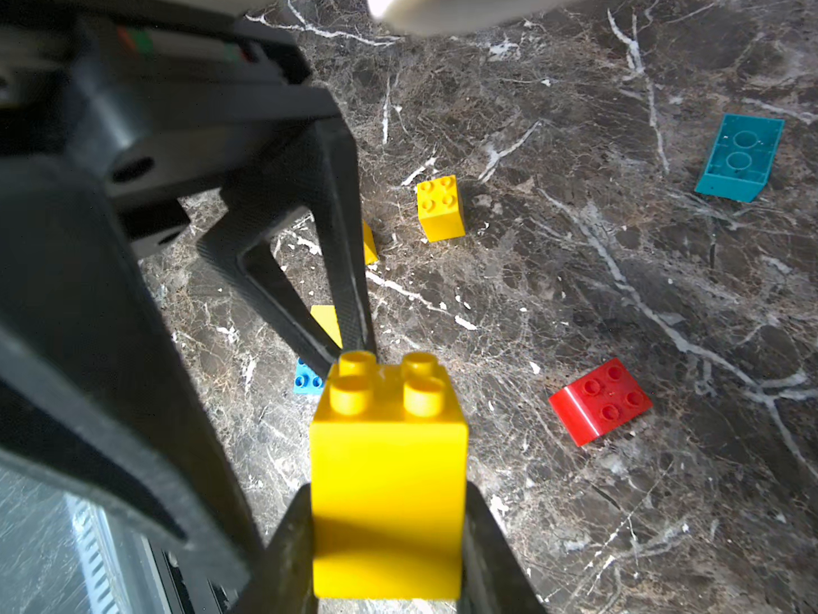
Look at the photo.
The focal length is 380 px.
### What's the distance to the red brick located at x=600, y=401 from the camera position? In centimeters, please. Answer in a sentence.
The red brick located at x=600, y=401 has a depth from the camera of 23.2 cm.

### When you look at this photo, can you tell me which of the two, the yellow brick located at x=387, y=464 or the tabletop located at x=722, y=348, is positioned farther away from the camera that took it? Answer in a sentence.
Of the yellow brick located at x=387, y=464 and the tabletop located at x=722, y=348, the one sitting further away is the tabletop.

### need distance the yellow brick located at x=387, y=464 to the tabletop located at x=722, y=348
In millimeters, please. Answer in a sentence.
The direct distance between the yellow brick located at x=387, y=464 and the tabletop located at x=722, y=348 works out to 266 mm.

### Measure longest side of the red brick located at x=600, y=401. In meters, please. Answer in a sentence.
The physical length of the red brick located at x=600, y=401 comes to roughly 0.050 m.

